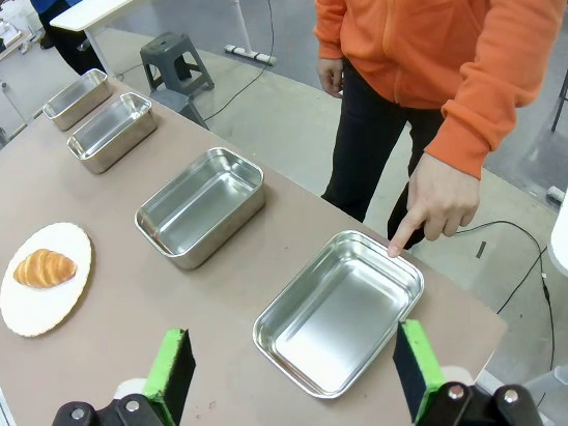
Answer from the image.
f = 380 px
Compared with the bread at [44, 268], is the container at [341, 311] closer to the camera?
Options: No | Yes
Yes
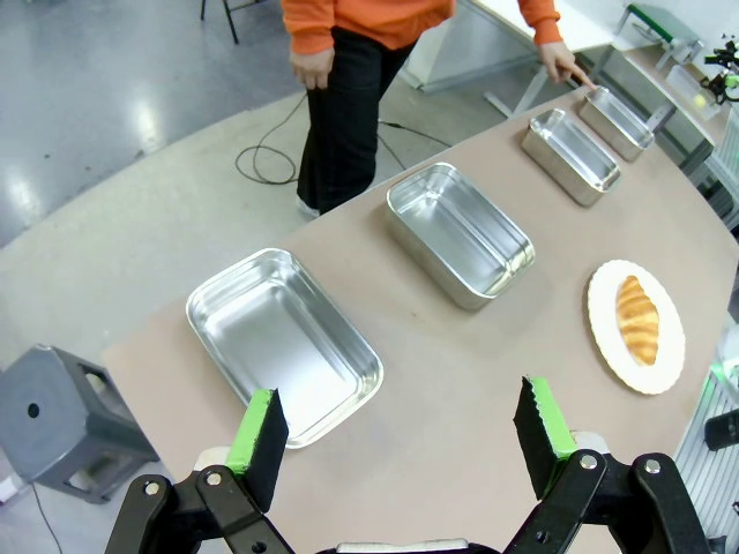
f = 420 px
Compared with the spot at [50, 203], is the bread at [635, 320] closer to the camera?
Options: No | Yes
Yes
